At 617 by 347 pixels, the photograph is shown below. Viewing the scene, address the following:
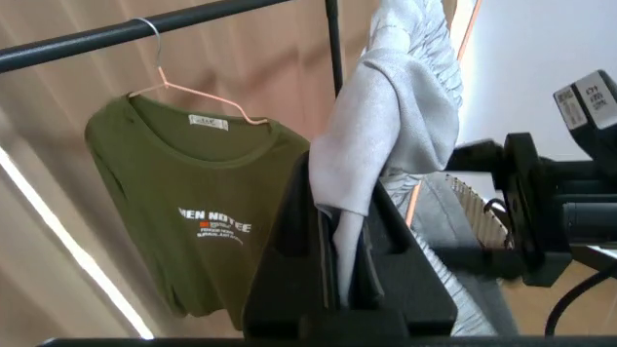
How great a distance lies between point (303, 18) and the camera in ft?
2.343

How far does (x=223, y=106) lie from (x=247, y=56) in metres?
0.118

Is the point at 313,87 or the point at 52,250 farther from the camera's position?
the point at 313,87

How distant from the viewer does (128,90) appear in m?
0.546

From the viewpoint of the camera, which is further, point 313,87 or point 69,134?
point 313,87

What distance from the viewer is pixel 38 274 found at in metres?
0.576

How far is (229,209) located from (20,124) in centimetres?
33.8

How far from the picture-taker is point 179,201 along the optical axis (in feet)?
1.864

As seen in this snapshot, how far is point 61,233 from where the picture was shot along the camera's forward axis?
0.570m

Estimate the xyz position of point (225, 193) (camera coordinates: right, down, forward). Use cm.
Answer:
(-13.8, 3.3, 52.5)

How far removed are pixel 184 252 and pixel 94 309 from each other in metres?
0.236

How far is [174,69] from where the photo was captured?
58.3cm

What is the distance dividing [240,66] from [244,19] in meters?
0.091

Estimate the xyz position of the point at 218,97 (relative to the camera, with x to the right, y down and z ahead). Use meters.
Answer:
(-0.188, -0.159, 0.662)

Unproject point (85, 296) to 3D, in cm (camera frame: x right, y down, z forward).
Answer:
(-46.3, 25.6, 64.4)

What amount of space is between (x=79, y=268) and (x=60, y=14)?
461mm

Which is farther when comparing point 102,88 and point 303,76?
point 303,76

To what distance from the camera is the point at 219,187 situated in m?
0.521

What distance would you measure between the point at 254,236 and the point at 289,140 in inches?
8.58

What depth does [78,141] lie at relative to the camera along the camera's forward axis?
1.775 ft

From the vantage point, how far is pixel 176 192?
555mm
